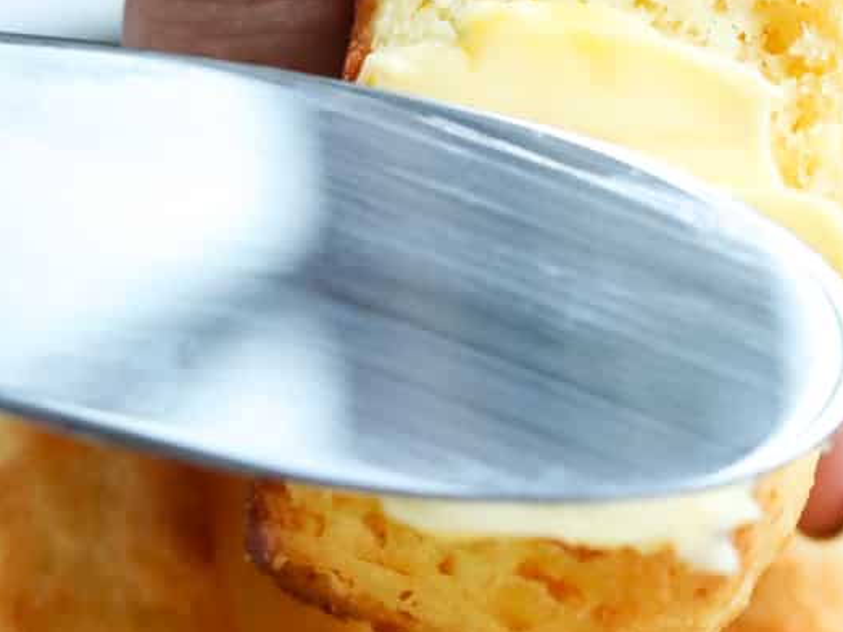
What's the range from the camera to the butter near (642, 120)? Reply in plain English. The distance between the lens and the butter near (642, 120) is 10.7 in.
